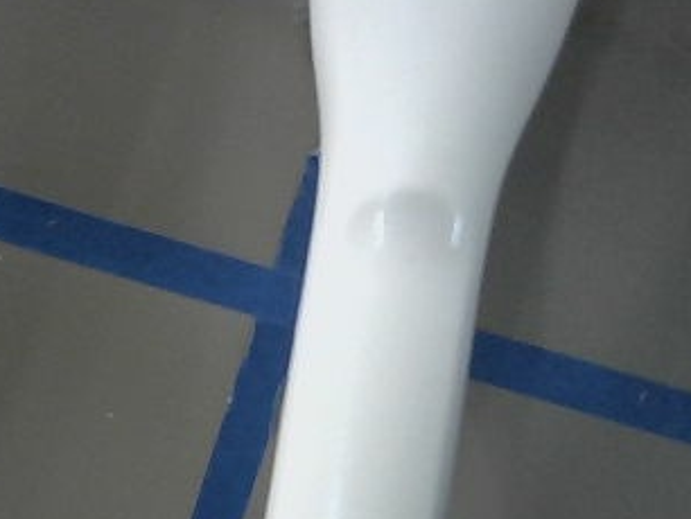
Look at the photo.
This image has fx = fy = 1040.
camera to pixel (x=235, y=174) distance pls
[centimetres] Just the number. 19.0
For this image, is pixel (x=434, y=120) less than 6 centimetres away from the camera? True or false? false
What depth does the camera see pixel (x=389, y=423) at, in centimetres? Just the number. 13.4
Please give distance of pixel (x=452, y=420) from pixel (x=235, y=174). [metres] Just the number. 0.072
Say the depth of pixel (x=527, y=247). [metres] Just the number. 0.198
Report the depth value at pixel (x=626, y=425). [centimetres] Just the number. 20.7
